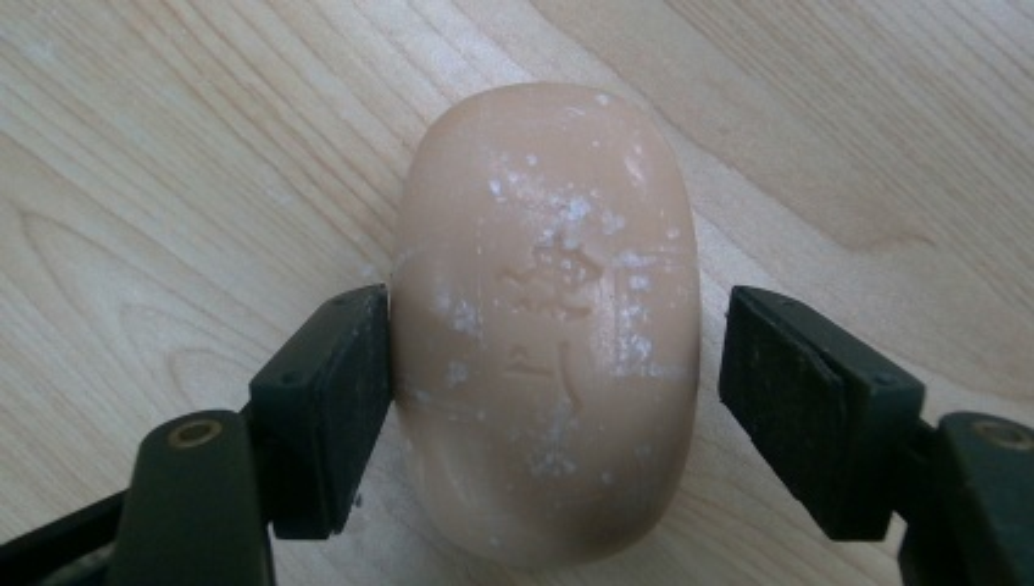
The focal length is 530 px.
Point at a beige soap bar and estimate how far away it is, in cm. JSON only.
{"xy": [547, 286], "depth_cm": 7.6}
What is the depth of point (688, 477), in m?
0.116
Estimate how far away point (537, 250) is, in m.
0.076
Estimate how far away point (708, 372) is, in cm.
11.2
